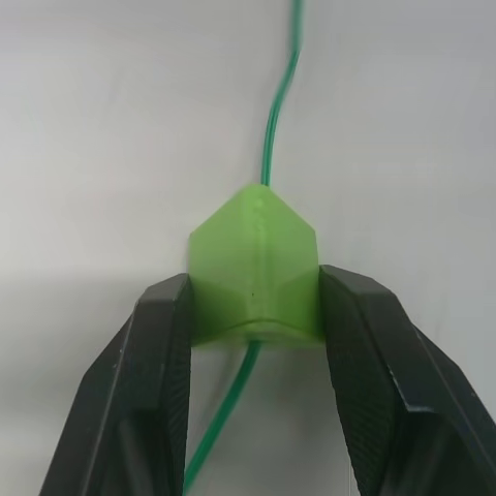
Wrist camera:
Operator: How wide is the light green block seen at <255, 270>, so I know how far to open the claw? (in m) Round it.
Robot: 0.03 metres.
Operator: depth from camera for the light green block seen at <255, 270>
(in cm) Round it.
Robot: 9 centimetres.
